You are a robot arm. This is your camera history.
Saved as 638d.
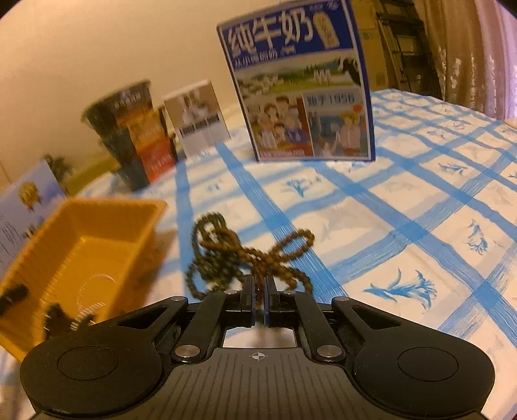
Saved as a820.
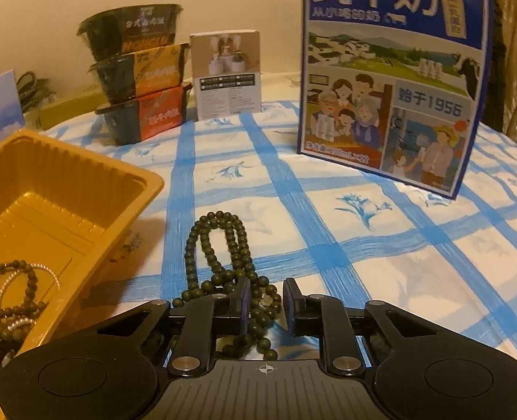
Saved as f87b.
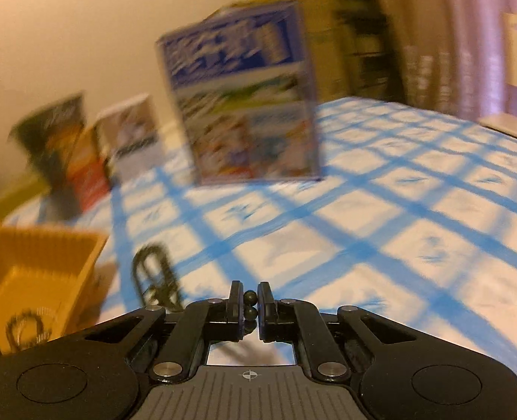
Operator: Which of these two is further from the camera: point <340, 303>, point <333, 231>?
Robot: point <333, 231>
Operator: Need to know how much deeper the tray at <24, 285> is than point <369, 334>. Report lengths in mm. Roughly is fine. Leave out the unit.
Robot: 223
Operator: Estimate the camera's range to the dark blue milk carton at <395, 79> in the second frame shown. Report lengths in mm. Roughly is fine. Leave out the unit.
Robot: 259
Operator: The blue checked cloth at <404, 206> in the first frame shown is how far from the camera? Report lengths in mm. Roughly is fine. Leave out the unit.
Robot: 259
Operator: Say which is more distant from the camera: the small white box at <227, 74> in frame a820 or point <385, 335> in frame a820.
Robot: small white box at <227, 74> in frame a820
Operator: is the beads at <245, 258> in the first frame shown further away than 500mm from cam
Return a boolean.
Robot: false
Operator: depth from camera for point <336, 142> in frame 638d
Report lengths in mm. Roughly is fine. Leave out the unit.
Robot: 377
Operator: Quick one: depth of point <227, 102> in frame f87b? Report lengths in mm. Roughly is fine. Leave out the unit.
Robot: 415
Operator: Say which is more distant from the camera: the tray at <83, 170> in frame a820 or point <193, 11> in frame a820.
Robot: point <193, 11> in frame a820
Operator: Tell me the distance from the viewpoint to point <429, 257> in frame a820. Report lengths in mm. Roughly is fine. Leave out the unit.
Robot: 204
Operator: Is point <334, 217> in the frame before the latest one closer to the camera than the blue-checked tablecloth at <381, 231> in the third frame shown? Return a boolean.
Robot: true
